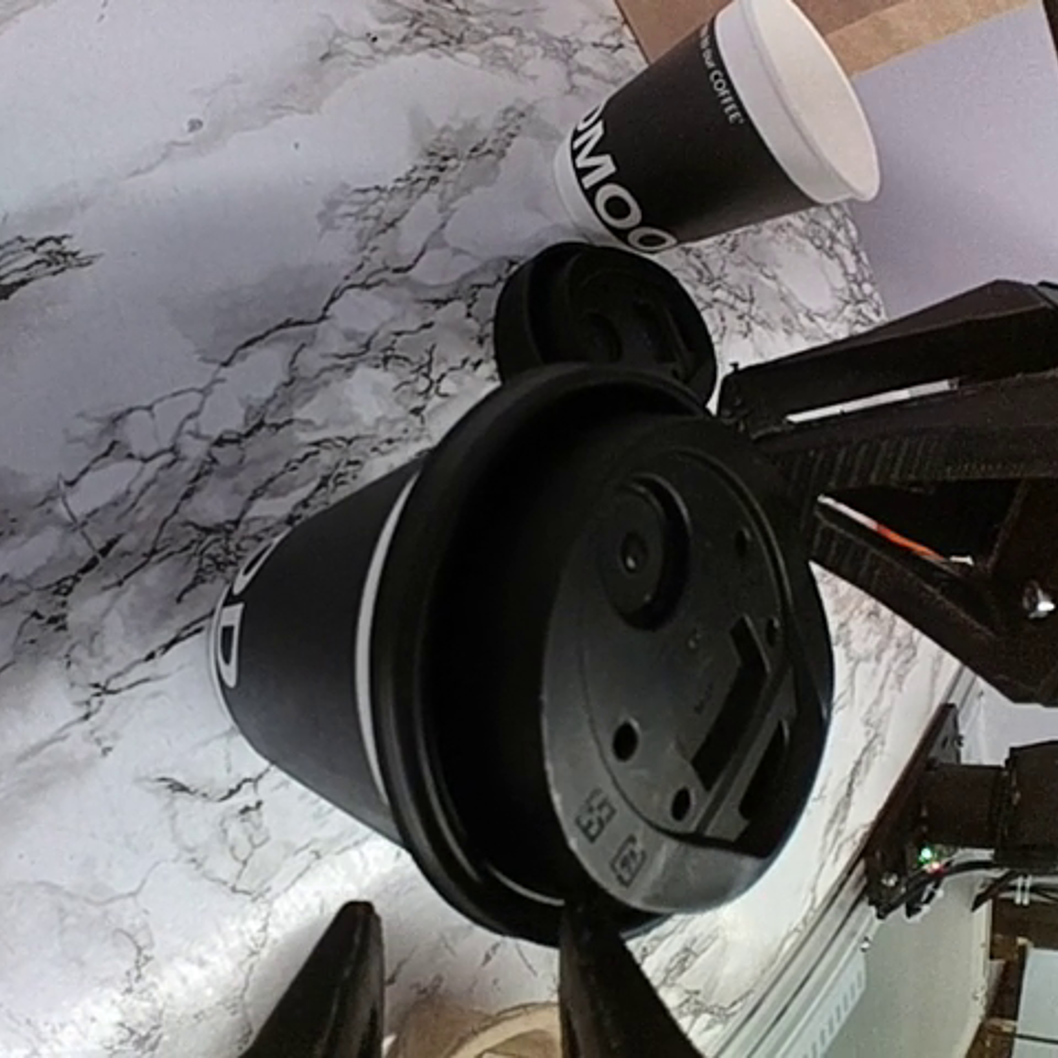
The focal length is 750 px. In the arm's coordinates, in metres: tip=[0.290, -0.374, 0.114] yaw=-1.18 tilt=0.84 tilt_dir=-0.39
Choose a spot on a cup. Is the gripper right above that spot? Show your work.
Cup: pixel (741, 131)
Spot straight below the gripper: (470, 930)
Gap right in the image ≈ 0.128 m
Gap up in the image ≈ 0.199 m
Image right, in the arm's axes = (cos(yaw), sin(yaw)) = (cos(-1.18), sin(-1.18)) = (0.381, -0.925)
Image up, in the arm's axes = (-sin(yaw), cos(yaw)) = (0.925, 0.381)
Move = gap right × image right + gap up × image up = 0.128 × (0.381, -0.925) + 0.199 × (0.925, 0.381) = (0.233, -0.043) m
New position = tip + move = (0.290, -0.374) + (0.233, -0.043) = (0.523, -0.417) m
Length of the move = √(0.233² + (-0.043)²) = 0.237 m
Lined up (within 0.02 m)? 0.237 ≥ 0.02, so no
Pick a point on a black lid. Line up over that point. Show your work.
Black lid: pixel (585, 303)
Spot straight below the gripper: (470, 930)
Gap right in the image ≈ 0.111 m
Gap up in the image ≈ 0.150 m
Image right, in the arm's axes = (cos(yaw), sin(yaw)) = (cos(-1.18), sin(-1.18)) = (0.381, -0.925)
Image up, in the arm's axes = (-sin(yaw), cos(yaw)) = (0.925, 0.381)
Move = gap right × image right + gap up × image up = 0.111 × (0.381, -0.925) + 0.150 × (0.925, 0.381) = (0.181, -0.046) m
New position = tip + move = (0.290, -0.374) + (0.181, -0.046) = (0.471, -0.420) m
Length of the move = √(0.181² + (-0.046)²) = 0.187 m
Lined up to begin with (within 0.02 m)? 0.187 ≥ 0.02, so no
